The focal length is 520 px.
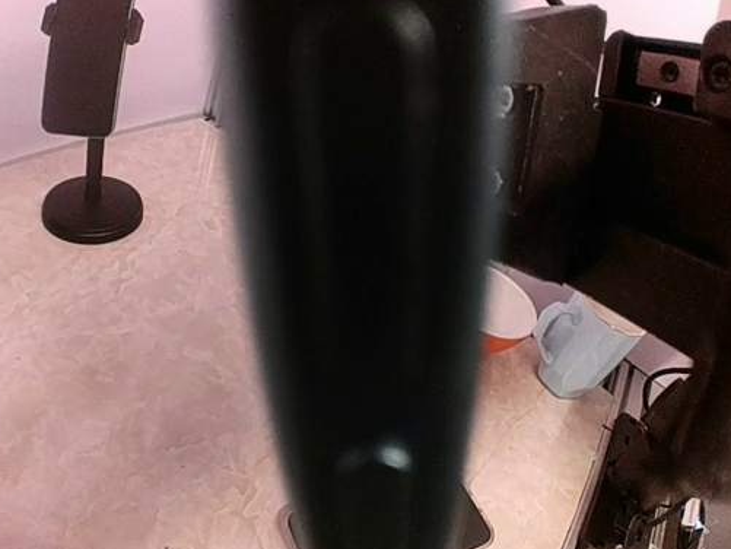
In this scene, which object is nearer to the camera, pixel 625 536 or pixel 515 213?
pixel 515 213

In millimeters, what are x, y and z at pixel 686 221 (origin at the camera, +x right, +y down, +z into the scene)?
(65, -12, 90)

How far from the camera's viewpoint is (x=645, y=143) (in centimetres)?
9.7

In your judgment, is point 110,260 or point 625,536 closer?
point 625,536

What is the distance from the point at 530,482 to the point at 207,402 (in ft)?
0.91

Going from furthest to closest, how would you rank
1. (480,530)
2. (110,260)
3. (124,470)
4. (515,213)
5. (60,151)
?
(60,151)
(110,260)
(480,530)
(124,470)
(515,213)

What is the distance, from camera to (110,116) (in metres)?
0.39

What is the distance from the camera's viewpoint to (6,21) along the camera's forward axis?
0.43 m

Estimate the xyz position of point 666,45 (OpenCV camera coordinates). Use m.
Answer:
(0.068, -0.054, 0.097)

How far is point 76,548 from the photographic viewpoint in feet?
0.81

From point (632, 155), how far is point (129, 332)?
15.60 inches

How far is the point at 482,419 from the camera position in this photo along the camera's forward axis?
0.45 m

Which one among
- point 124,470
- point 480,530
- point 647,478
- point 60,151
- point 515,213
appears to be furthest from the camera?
point 60,151

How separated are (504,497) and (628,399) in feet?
0.85

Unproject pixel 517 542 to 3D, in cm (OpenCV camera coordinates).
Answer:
(11.9, 20.8, 35.3)

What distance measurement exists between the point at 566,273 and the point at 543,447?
15.00 inches

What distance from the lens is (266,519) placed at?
1.021 ft

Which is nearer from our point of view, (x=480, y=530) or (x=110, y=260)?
(x=480, y=530)

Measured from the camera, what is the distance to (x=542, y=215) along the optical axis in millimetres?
108

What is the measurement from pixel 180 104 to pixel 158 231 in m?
0.34

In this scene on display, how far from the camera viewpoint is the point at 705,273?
85 mm

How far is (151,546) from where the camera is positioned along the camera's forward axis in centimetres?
26.8

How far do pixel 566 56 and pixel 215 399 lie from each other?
35.0cm
